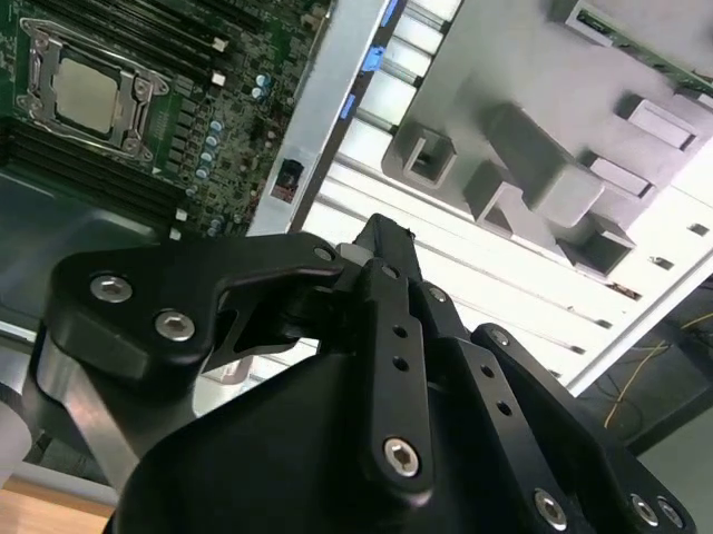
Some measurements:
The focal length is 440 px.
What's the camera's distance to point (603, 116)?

32.6 cm

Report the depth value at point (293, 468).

6.4 cm

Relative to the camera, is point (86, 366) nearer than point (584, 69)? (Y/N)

Y

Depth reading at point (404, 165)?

32.4 cm

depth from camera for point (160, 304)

7.7 cm

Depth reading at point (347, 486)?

6.5 cm

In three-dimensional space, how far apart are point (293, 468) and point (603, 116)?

35.5 cm

